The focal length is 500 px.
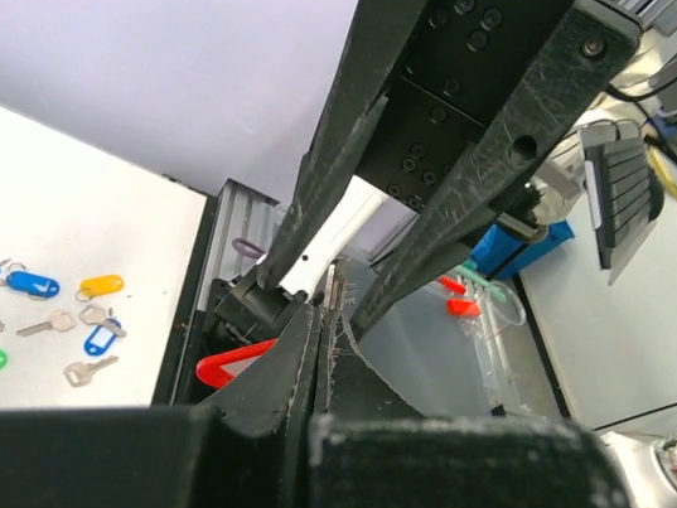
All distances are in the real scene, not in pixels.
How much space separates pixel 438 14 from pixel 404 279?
87mm

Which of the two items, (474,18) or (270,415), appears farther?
(474,18)

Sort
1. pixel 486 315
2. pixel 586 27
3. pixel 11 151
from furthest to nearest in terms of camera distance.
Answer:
pixel 486 315 → pixel 11 151 → pixel 586 27

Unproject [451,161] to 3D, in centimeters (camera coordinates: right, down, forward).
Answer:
(4.4, -3.5, 19.0)

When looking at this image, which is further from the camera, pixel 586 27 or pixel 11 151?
pixel 11 151

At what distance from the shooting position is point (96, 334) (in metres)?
0.518

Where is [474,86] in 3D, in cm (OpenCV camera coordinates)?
(4.7, -5.8, 17.0)

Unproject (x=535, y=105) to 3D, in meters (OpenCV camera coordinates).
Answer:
(0.058, -0.044, 0.146)

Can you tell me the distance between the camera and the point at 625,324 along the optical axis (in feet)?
7.479

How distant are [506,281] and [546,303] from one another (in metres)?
0.256

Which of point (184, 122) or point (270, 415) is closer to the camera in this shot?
point (270, 415)

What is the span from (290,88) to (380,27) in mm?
554

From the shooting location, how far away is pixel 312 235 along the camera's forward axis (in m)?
0.170

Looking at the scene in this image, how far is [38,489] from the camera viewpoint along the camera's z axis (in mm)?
31

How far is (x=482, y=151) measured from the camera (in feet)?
0.496

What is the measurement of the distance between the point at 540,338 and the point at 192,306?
96.22 inches

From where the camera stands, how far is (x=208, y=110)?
2.290 feet

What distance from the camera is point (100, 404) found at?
18.89 inches

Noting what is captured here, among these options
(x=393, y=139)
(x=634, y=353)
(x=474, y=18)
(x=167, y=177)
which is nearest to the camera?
(x=474, y=18)

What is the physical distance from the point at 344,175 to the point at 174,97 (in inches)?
23.12

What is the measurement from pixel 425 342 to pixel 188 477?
2.698 feet

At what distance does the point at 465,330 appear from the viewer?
0.915m

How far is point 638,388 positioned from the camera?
213.6cm
